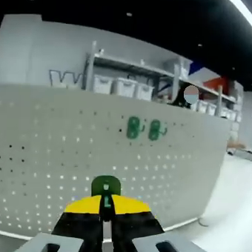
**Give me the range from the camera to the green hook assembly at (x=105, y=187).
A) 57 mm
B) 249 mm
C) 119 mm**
C

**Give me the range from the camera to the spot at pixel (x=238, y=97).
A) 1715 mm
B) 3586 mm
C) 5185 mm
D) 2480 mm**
B

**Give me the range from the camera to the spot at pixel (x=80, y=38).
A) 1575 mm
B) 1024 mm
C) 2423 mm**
C

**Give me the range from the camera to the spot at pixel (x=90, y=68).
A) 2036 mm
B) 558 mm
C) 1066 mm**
A

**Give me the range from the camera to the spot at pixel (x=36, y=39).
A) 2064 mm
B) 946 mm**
A

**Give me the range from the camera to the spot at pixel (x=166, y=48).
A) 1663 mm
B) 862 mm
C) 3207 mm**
C

